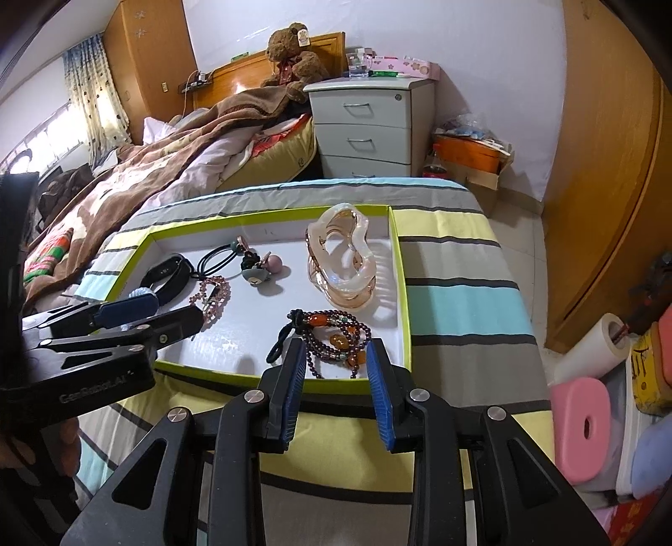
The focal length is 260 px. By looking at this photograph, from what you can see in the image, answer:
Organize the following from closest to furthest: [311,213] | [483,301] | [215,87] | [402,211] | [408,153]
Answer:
[483,301]
[311,213]
[402,211]
[408,153]
[215,87]

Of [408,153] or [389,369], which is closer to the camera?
[389,369]

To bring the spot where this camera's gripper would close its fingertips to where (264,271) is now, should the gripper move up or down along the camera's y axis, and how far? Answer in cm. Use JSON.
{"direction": "up", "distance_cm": 4.5}

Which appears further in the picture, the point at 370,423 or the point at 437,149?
the point at 437,149

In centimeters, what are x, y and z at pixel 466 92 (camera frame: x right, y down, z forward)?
(59.8, -85.6, 81.6)

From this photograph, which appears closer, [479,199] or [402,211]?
[402,211]

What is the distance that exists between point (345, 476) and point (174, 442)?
0.331 feet

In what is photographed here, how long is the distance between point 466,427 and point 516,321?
133 millimetres

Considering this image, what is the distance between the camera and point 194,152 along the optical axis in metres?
0.66

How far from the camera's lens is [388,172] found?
0.90m

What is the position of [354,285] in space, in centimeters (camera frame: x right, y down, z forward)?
(1.3, 0.2, 16.0)

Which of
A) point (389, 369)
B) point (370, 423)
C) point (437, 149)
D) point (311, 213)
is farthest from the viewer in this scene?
point (437, 149)

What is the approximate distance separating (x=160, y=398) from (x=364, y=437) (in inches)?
6.05

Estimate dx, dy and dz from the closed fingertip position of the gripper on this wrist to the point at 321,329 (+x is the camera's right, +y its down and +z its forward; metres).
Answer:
(-0.010, -0.005, 0.041)

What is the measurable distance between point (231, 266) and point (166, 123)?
198.8cm

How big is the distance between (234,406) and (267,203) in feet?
0.91

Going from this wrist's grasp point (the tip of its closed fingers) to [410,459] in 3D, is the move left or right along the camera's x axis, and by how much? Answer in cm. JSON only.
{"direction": "right", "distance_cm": 4.1}

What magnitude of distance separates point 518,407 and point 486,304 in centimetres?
8.2

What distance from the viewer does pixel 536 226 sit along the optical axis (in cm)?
93.9

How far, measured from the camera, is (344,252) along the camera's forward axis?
0.23m

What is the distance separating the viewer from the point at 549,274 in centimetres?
72.4

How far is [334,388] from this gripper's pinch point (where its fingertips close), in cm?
2.2

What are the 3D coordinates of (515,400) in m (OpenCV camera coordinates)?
(0.116, 0.075, 0.122)

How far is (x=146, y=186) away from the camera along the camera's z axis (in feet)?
2.19

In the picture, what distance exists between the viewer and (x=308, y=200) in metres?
0.29

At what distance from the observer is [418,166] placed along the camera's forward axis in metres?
0.93

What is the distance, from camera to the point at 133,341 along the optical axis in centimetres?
9.4
